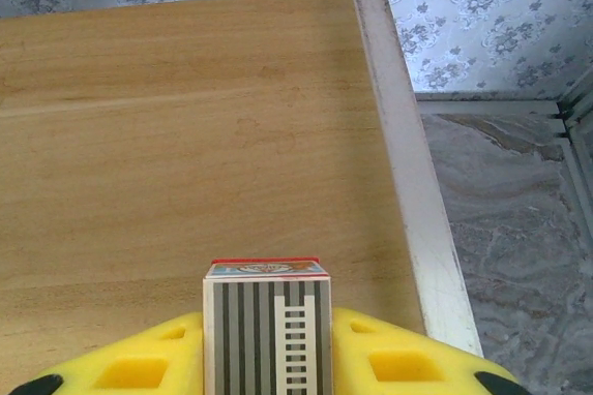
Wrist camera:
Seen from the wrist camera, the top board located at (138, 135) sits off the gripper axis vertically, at 0.022 m up.
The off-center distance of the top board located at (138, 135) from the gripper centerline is 0.047 m left.
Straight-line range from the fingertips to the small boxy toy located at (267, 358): 0.015 m.
